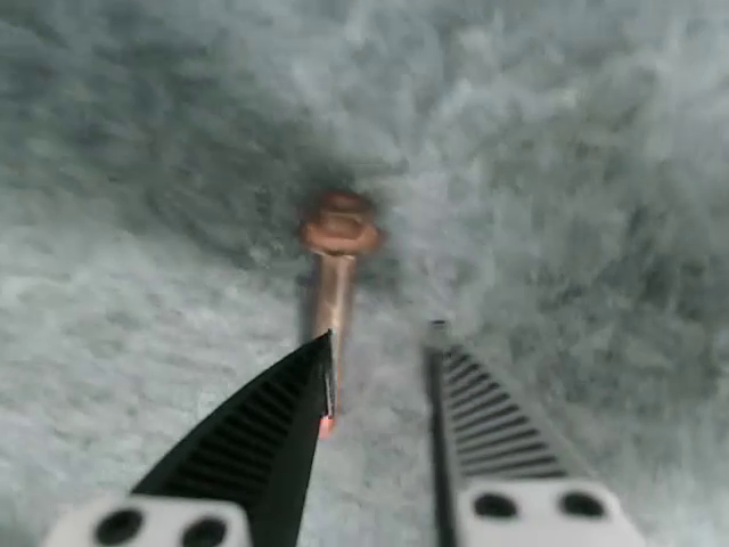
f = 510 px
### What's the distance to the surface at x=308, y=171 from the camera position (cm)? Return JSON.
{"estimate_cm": 12.5}

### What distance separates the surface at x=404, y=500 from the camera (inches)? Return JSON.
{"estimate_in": 6.7}

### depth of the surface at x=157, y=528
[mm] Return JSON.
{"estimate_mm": 71}

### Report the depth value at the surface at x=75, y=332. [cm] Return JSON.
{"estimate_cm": 14.4}

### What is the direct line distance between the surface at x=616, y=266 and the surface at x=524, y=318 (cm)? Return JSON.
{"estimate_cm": 2.7}

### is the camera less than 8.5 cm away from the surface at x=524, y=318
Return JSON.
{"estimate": false}

